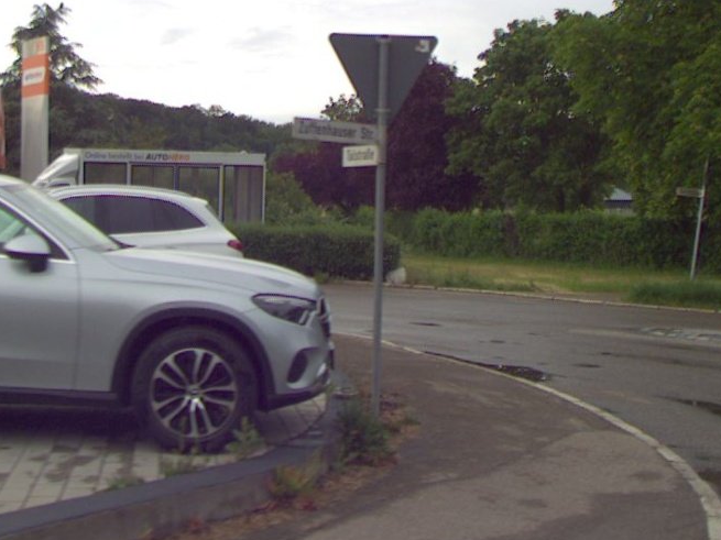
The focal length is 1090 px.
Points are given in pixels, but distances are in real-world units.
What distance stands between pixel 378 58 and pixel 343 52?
0.31 metres

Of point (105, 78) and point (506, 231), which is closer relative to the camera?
point (506, 231)

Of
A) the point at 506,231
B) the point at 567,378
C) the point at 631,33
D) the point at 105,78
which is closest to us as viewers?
the point at 567,378

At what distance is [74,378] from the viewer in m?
6.20

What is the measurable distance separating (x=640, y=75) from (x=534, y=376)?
1658 centimetres

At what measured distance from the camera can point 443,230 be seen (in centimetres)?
5057

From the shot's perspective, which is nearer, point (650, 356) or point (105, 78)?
point (650, 356)

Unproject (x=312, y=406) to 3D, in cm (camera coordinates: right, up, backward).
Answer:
(-35, -91, -762)

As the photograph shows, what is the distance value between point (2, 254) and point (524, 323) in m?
11.9

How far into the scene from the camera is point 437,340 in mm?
14601

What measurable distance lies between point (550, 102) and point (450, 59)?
7991mm

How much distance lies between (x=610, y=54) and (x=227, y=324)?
2041cm

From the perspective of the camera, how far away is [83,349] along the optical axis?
615 centimetres

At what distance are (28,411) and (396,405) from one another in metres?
3.16

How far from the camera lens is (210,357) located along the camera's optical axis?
6.35m

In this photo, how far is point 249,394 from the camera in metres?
6.27

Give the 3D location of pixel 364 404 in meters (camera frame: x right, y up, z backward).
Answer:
(0.00, -0.95, -8.18)

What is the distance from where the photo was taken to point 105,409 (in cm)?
730

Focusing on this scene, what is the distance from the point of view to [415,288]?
76.2ft

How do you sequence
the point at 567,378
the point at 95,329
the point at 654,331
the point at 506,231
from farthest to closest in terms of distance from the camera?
the point at 506,231 → the point at 654,331 → the point at 567,378 → the point at 95,329

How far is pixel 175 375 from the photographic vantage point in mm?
6226

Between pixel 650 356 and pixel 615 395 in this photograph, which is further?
pixel 650 356

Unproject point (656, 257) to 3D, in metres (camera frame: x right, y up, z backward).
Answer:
(10.91, 0.44, -43.32)
